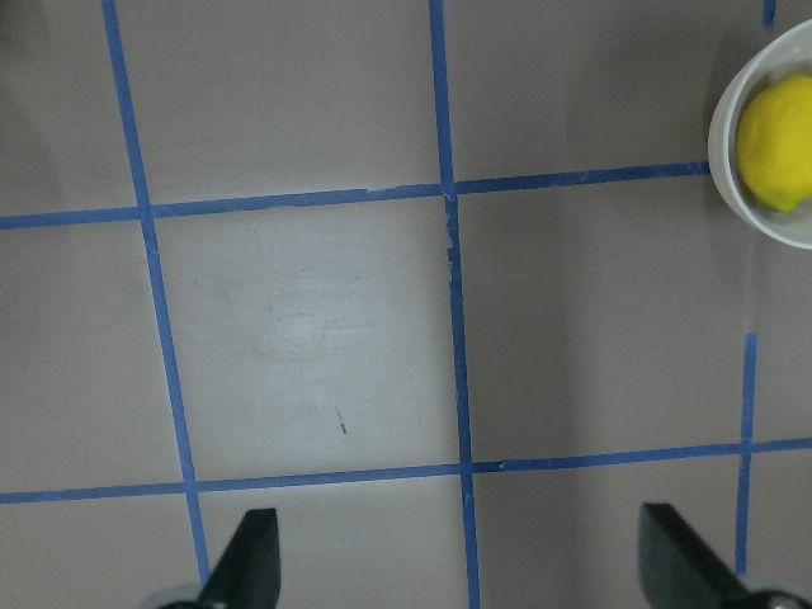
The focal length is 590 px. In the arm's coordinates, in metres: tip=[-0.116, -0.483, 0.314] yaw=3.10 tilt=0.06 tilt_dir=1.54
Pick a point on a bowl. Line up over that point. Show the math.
Bowl: pixel (788, 53)
Spot straight below the gripper: (426, 308)
Error right in the picture ≈ 0.251 m
Error up in the picture ≈ 0.180 m
Picture right, in the arm's axes = (cos(yaw), sin(yaw)) = (cos(3.10), sin(3.10)) = (-0.999, 0.042)
Picture up, in the arm's axes = (-sin(yaw), cos(yaw)) = (-0.042, -0.999)
Move = error right * picture right + error up * picture up = 0.251 * (-0.999, 0.042) + 0.180 * (-0.042, -0.999) = (-0.258, -0.169) m
Target = tip + move = (-0.116, -0.483) + (-0.258, -0.169) = (-0.374, -0.652) m
Distance to move = sqrt((-0.258)^2 + (-0.169)^2) = 0.308 m
Lined up before moving (within 0.02 m)? 0.308 >= 0.02, so no
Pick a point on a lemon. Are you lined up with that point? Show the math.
Lemon: pixel (774, 142)
Spot straight below the gripper: (426, 308)
Error right in the picture ≈ 0.235 m
Error up in the picture ≈ 0.119 m
Picture right, in the arm's axes = (cos(yaw), sin(yaw)) = (cos(3.10), sin(3.10)) = (-0.999, 0.042)
Picture up, in the arm's axes = (-sin(yaw), cos(yaw)) = (-0.042, -0.999)
Move = error right * picture right + error up * picture up = 0.235 * (-0.999, 0.042) + 0.119 * (-0.042, -0.999) = (-0.240, -0.109) m
Target = tip + move = (-0.116, -0.483) + (-0.240, -0.109) = (-0.356, -0.592) m
Distance to move = sqrt((-0.240)^2 + (-0.109)^2) = 0.264 m
Lined up (within 0.02 m)? 0.264 >= 0.02, so no
